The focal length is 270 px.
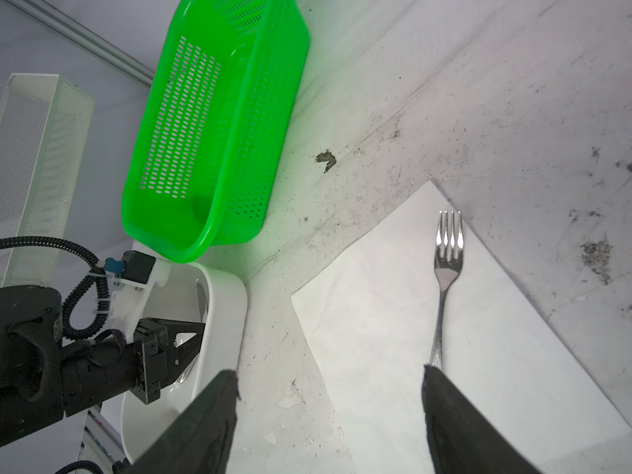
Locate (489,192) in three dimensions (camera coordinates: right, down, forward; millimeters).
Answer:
(146, -35, 217)

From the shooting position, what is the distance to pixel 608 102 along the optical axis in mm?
180

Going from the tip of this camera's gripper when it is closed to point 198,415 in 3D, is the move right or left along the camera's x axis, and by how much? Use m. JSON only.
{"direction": "left", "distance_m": 0.034}

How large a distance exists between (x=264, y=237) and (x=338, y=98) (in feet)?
0.633

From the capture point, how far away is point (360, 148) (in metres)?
0.297

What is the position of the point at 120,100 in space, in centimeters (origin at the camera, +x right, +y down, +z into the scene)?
(-45.8, -30.2, 63.4)

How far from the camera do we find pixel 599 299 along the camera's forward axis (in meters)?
0.170

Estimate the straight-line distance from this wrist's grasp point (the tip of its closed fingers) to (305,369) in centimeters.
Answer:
21.8

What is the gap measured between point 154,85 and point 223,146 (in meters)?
0.130

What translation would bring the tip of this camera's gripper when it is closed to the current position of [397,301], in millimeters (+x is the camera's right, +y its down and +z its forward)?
(74, 8, 151)

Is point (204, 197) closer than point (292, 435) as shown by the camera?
No

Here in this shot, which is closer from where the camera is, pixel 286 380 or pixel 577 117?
pixel 577 117

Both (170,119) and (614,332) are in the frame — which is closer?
(614,332)

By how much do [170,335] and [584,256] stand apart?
15.32 inches

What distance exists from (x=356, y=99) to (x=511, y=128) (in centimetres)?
16.6

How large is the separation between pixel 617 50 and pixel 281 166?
327mm

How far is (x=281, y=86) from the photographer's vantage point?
1.090 feet

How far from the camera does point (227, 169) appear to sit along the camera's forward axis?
0.899ft

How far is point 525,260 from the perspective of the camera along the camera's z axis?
0.643ft

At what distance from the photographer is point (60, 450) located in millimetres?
577

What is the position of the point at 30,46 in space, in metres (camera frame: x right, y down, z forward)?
(-0.552, -0.346, 0.525)

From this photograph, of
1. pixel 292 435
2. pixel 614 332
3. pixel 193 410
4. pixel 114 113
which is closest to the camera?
pixel 193 410

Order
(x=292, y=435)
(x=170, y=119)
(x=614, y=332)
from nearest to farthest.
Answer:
(x=614, y=332) → (x=292, y=435) → (x=170, y=119)

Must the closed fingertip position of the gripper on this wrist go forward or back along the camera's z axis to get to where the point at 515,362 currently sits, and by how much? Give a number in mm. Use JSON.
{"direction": "forward", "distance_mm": 94}

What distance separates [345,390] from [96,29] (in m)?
0.800

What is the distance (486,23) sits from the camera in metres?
0.238

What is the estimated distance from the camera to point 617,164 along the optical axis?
0.173m
